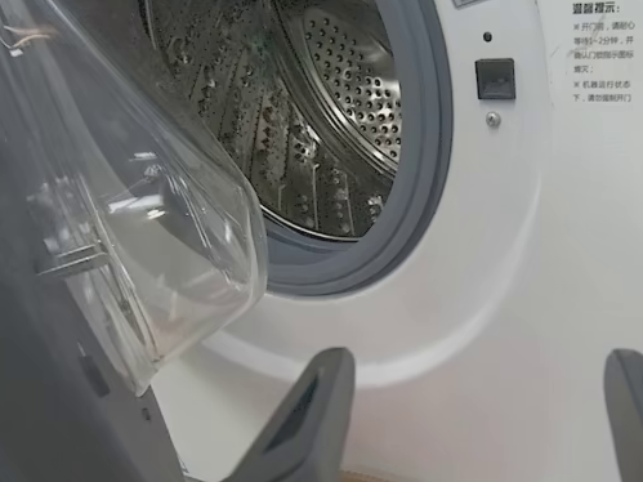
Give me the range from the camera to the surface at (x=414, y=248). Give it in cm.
41.6cm from the camera.
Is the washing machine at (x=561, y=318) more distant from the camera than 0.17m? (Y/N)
Y
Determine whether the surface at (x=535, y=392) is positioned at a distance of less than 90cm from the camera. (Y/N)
Y
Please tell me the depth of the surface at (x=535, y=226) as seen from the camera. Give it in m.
I'd estimate 0.334m.
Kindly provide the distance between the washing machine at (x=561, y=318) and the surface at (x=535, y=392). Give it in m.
Best guess: 0.064m.
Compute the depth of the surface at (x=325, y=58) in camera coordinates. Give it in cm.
72.0cm from the camera.
